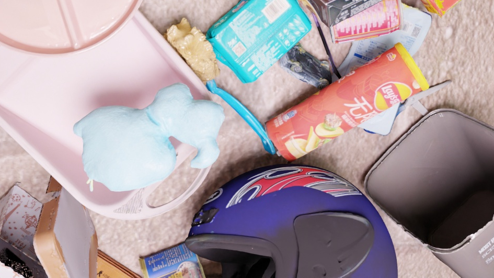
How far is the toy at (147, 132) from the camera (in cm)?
53.2
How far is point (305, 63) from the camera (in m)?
0.667
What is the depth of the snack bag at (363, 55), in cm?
70.8
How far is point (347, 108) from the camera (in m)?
0.621
